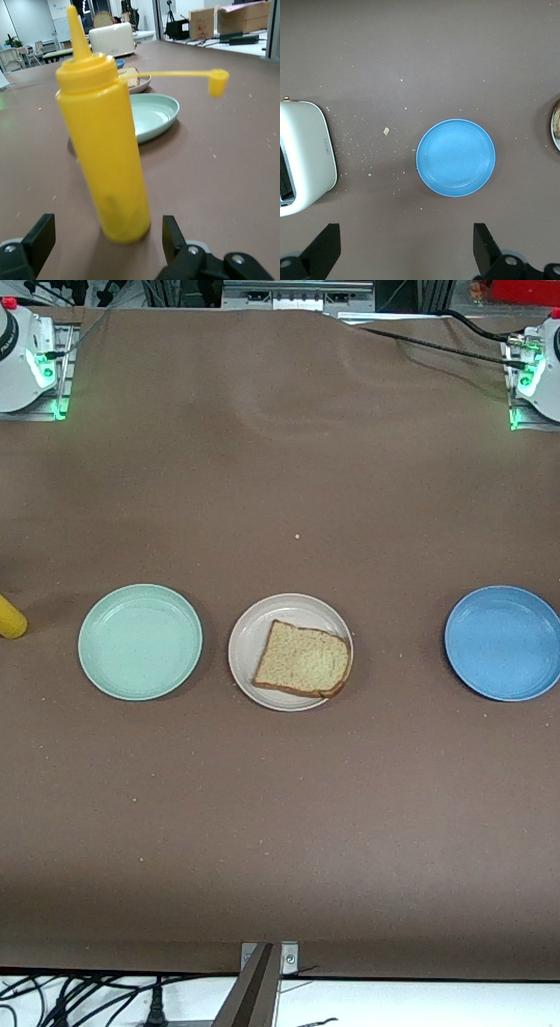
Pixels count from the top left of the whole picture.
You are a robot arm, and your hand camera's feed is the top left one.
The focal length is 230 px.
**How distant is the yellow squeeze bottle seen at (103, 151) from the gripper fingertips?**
I estimate 5.6 centimeters.

